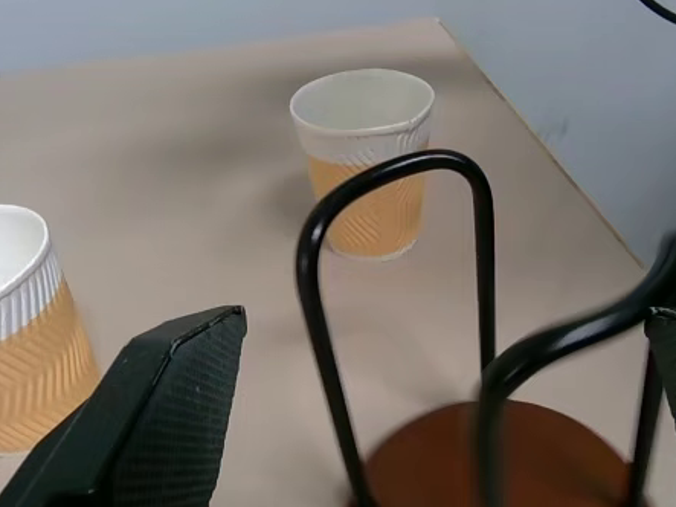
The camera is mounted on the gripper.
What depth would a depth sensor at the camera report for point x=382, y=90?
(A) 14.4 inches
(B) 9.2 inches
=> A
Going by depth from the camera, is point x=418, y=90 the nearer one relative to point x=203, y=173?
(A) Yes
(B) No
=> A
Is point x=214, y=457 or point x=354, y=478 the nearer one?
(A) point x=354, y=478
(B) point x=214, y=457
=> B
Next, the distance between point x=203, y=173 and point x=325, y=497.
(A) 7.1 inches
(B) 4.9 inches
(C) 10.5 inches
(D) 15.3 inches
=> C
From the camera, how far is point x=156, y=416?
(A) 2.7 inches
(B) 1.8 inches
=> A
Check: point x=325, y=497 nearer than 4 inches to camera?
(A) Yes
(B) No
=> B
